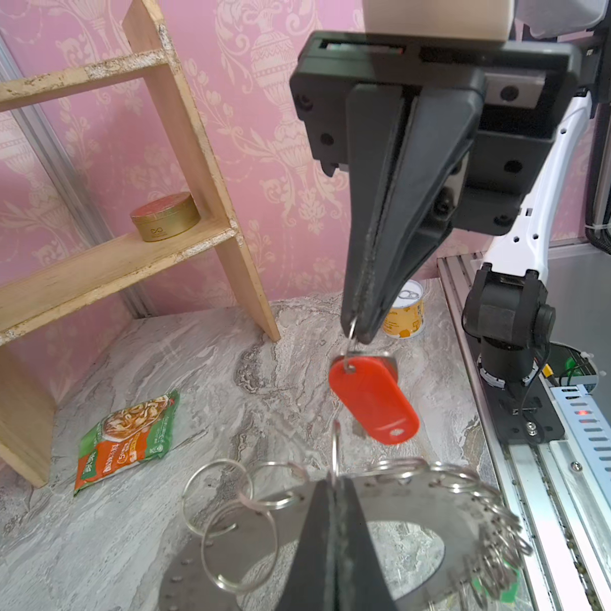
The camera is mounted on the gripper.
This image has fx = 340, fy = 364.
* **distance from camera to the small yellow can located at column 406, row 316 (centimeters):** 54.7
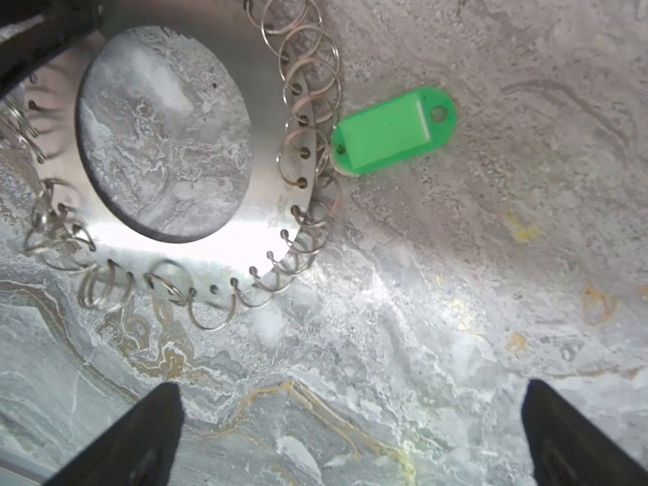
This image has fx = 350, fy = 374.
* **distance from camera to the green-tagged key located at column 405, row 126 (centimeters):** 13.2
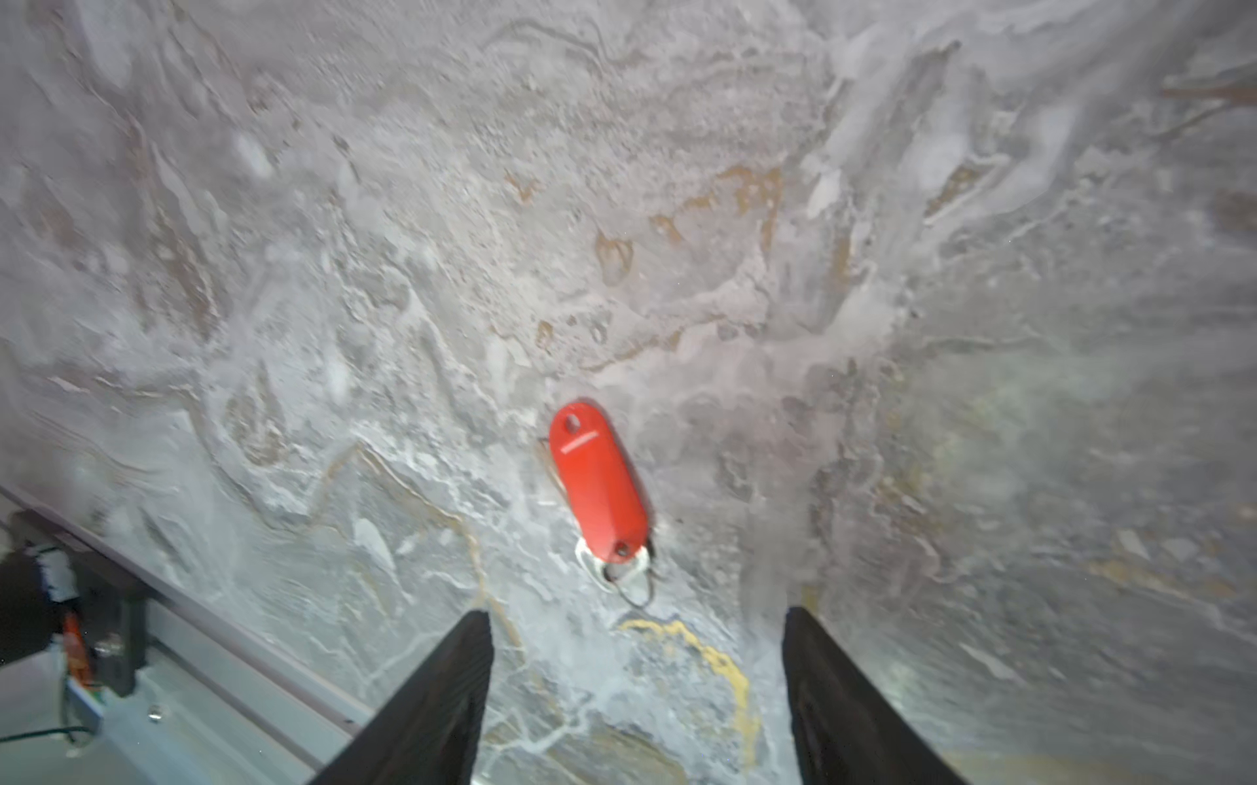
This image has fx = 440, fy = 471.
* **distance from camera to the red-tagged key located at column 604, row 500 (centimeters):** 13.6
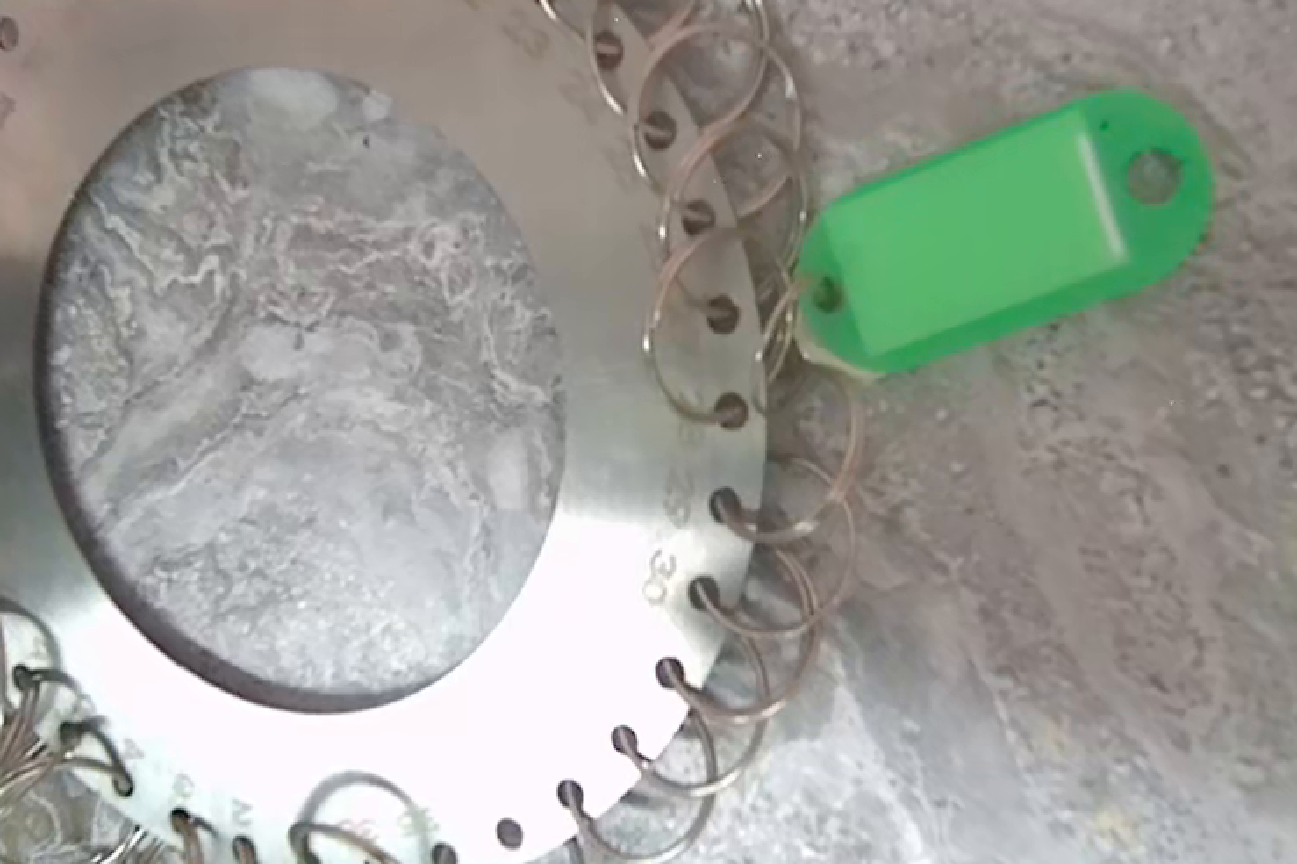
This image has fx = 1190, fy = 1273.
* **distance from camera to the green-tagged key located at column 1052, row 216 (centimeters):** 14.1
